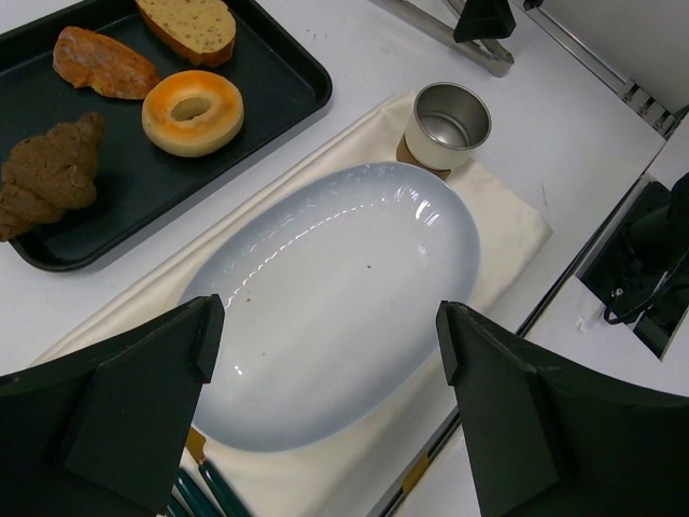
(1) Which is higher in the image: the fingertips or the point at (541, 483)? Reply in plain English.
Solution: The fingertips are higher in the image.
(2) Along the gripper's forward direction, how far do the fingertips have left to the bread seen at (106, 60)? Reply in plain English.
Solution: Only counting the approach direction, the bread seen at (106, 60) is forward of the fingertip plane by 12.8 in.
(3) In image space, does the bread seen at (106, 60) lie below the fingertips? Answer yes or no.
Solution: No.
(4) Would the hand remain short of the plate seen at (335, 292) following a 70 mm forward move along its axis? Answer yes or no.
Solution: yes
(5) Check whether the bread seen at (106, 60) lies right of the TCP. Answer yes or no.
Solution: no
